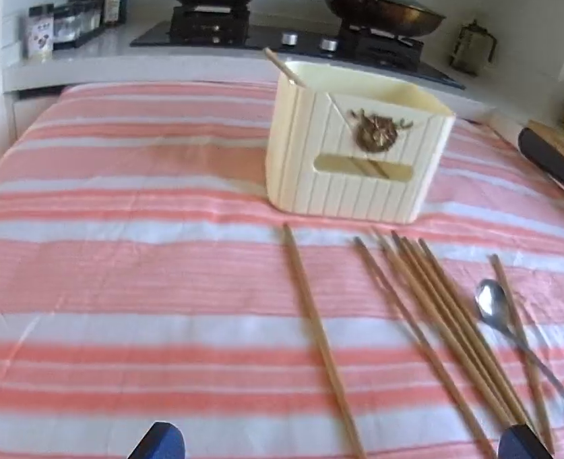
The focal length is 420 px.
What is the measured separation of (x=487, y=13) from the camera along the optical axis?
1.170 m

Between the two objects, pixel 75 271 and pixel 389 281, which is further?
pixel 389 281

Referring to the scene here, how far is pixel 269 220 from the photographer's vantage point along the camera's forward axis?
1.291 feet

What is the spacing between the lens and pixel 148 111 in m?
0.597

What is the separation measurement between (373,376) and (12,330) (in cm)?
25.7

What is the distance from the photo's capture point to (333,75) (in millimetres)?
452

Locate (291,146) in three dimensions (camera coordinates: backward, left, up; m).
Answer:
(-0.373, -0.007, 0.076)

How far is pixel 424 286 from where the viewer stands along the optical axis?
342 mm

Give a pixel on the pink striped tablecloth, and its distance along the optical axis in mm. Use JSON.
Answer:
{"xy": [106, 285], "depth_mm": 295}

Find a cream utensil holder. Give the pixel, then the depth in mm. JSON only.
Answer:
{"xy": [360, 150], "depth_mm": 373}

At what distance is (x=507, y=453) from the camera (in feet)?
0.293

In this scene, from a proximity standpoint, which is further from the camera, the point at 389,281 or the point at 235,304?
the point at 389,281

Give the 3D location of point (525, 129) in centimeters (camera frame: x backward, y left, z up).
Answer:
(-72.9, -47.8, 22.7)

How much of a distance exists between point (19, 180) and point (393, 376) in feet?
1.427

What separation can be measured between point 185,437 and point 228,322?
3.62 inches

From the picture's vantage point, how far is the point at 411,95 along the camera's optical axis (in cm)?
44.9

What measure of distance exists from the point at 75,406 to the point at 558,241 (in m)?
0.564

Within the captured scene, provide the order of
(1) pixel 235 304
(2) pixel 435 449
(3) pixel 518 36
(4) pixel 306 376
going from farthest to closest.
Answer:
(3) pixel 518 36 > (1) pixel 235 304 > (4) pixel 306 376 > (2) pixel 435 449

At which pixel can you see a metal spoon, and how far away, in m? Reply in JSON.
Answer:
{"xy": [535, 356], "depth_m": 0.285}

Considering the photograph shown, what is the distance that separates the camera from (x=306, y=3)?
3.932ft
